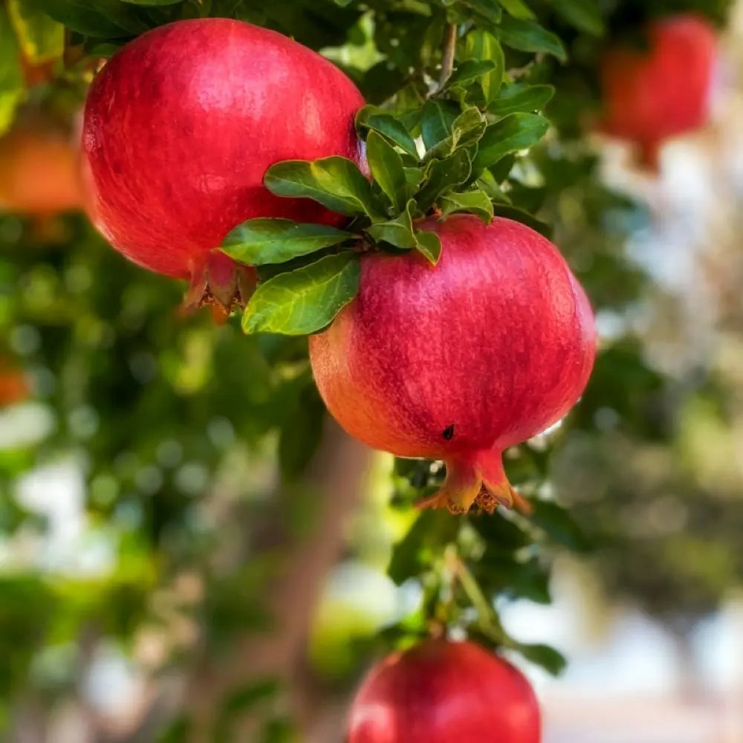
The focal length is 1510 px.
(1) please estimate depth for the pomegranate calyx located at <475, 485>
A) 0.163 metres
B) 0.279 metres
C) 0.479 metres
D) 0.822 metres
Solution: C
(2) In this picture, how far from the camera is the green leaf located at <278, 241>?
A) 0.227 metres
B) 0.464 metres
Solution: B
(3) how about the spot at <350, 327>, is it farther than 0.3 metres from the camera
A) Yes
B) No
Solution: A
